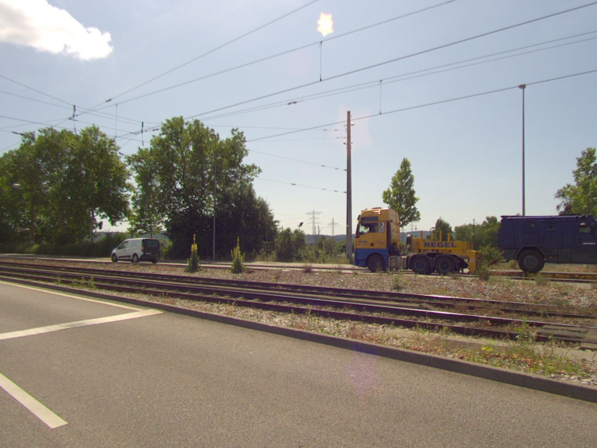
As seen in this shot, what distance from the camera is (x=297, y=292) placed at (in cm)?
1250

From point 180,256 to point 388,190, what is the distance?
22.7 metres

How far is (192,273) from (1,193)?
64.0m

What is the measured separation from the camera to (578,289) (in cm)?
1226

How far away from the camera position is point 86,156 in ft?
186

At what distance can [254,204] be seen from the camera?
43.0 m

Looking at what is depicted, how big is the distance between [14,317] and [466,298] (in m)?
10.5

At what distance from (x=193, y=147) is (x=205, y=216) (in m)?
7.26

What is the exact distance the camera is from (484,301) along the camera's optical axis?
10935 millimetres

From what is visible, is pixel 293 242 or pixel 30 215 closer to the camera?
pixel 293 242

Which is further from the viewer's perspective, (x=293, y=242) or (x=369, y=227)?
(x=293, y=242)

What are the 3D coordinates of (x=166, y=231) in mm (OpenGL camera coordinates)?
(-14089, -819, -46211)

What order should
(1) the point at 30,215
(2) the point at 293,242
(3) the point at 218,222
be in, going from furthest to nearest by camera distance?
(1) the point at 30,215, (3) the point at 218,222, (2) the point at 293,242

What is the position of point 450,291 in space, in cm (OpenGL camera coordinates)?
(500, -214, -1399)

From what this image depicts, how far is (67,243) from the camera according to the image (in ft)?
203

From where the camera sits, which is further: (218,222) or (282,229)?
(218,222)

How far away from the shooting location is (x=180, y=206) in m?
44.9

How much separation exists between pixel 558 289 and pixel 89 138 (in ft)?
186

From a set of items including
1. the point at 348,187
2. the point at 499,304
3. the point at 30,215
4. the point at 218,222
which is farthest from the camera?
the point at 30,215

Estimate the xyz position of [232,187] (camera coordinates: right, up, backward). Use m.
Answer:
(-7.26, 3.92, -47.83)

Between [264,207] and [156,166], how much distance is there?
37.6 feet

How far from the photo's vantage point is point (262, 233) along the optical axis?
42.4 m

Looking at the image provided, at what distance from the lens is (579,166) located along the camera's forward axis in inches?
1125
